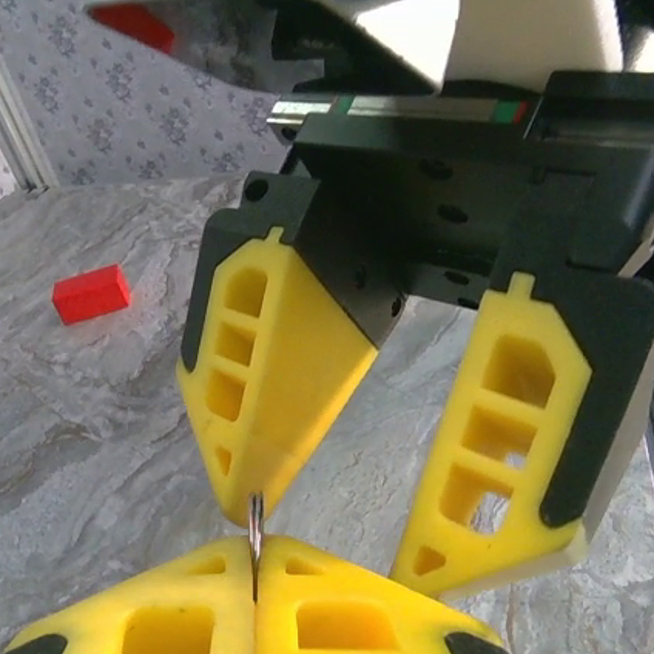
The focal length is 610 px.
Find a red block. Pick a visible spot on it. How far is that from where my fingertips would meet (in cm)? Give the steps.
Where the fingertips would meet: at (252, 572), depth ≈ 9.3 cm
Red block: at (87, 296), depth ≈ 52.1 cm
Forward = object depth − fingertip depth = 52.1 − 9.3 = 42.8 cm
Right of the fingertips ≈ -13.6 cm
Down from the fingertips ≈ -7.6 cm
Distance = √(forward² + right² + down²) = √(42.8² + (-13.6)² + (-7.6)²) = 45.5 cm
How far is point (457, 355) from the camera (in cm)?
39.5
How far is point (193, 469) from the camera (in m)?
0.373
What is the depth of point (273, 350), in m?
0.129
